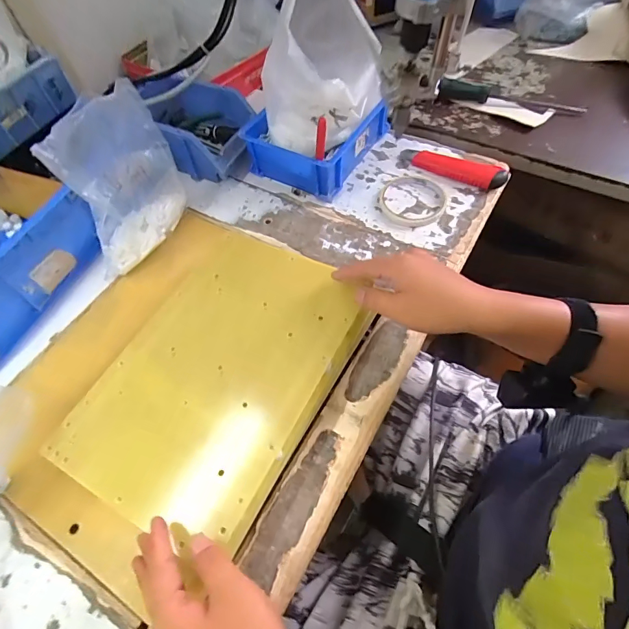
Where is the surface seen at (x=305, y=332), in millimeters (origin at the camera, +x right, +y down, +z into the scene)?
(-9, 18, 399)

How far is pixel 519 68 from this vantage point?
70.0cm

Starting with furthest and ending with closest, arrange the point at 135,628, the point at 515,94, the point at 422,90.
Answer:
the point at 515,94, the point at 422,90, the point at 135,628

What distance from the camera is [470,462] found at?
436 millimetres

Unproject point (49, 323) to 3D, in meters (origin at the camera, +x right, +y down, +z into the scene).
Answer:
(-0.309, 0.011, 0.465)

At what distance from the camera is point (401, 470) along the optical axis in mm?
476

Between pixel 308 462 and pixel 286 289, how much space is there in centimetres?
17.5

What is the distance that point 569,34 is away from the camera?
0.707 meters

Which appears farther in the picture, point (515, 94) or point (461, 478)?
point (515, 94)

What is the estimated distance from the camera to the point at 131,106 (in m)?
0.418

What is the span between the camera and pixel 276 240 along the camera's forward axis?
51.3cm

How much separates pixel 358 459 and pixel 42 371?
1.172ft

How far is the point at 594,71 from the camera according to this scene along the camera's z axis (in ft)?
2.254

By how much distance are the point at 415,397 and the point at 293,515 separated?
249mm

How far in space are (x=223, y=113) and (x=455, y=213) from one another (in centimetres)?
36.2

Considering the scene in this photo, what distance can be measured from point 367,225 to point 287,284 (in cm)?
15.6

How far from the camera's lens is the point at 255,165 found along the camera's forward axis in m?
0.565

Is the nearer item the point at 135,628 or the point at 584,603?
the point at 584,603

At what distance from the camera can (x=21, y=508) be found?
365 millimetres

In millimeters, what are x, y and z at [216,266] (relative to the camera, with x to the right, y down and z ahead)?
(-112, -55, 457)

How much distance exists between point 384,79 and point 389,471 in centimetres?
44.4

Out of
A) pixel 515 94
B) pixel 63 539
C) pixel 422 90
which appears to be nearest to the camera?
pixel 63 539

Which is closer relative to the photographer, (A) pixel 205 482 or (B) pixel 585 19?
(A) pixel 205 482
